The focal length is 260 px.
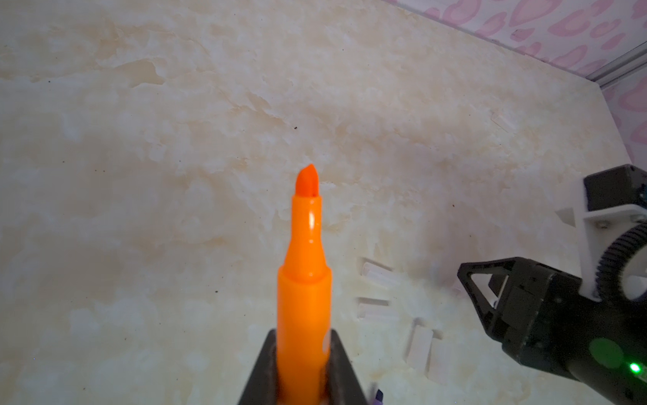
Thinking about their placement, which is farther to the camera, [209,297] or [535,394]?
[535,394]

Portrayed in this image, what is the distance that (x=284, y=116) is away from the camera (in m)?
0.28

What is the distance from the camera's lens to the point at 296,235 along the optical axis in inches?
2.55

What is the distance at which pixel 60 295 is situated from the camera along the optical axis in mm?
168

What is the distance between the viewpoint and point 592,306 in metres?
0.19

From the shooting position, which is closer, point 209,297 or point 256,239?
point 209,297

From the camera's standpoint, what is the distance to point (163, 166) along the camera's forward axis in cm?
21.7

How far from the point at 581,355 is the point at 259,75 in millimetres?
341

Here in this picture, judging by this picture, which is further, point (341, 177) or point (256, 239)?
point (341, 177)

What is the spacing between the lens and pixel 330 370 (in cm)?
6.9

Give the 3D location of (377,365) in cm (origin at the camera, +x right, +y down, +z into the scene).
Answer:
(4.8, 13.9, 24.4)

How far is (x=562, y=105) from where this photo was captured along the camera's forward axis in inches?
20.59

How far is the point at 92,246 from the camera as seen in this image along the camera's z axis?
0.18 meters

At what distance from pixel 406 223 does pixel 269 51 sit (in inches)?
9.74

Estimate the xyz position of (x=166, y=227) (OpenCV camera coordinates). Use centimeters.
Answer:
(-13.1, 1.9, 20.6)

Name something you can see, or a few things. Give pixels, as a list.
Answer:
- orange pen [303, 286]

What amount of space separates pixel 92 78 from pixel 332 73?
251mm

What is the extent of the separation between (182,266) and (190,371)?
0.237 feet
